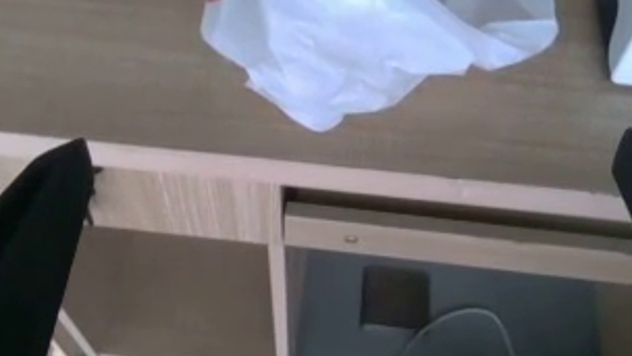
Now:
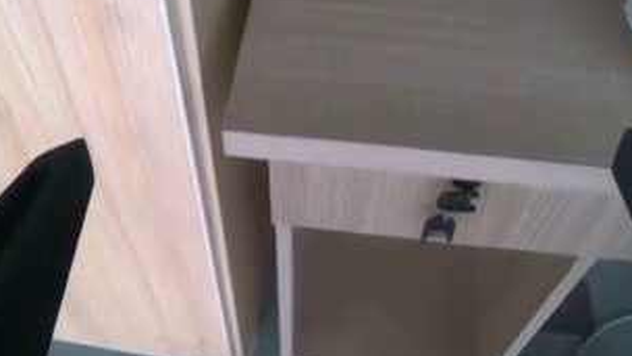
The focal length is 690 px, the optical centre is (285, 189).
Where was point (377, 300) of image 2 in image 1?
[196, 293]
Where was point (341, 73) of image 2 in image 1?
out of view
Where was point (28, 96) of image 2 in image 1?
out of view
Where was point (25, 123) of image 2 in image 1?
out of view
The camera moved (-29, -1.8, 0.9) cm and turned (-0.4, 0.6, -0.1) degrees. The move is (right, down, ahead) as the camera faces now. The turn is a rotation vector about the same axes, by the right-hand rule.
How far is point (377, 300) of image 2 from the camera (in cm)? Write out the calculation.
Same point in image 1: (196, 293)
Lens distortion: small
With the camera's turn undone = (196, 293) rotated by (0.4, -0.6, 0.1) degrees = (189, 288)
Shift in x = 189 - 377 = -188 px
Pixels from centre = 189 - 285 = -96 px
Depth = (focal length * move right - pixels from centre * move ahead) / shift = (690 * (-29) - (-96) * 0.9) / (-188) = (-20010 - (-86.4)) / (-188) = -19923.6 / (-188) = 106.0 cm
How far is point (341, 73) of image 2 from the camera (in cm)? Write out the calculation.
Same point in image 1: out of view, so can't triangulate
Estimated depth: about 49.8 cm
